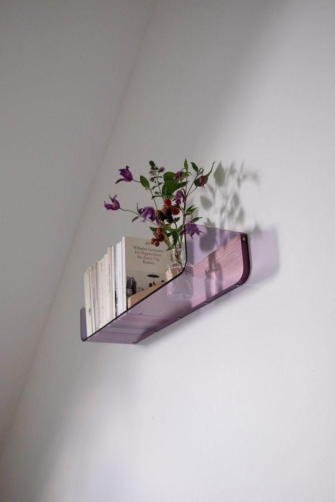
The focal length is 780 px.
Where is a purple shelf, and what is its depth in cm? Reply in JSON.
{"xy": [207, 279], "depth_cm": 177.8}
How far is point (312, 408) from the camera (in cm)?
149.3
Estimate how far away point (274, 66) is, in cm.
175.0
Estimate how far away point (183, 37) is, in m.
2.22
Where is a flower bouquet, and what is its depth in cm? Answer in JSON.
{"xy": [169, 212], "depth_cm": 183.8}
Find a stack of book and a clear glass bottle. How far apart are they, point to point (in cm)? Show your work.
Stack of book: at (122, 279), depth ≈ 195.2 cm
Clear glass bottle: at (180, 281), depth ≈ 175.7 cm
Difference in the image plane ≈ 14.3 cm
Depth difference = 195.2 − 175.7 = 19.5 cm
Total distance = √(difference in the image plane² + depth difference²) = √(14.3² + 19.5²) = 24.2 cm
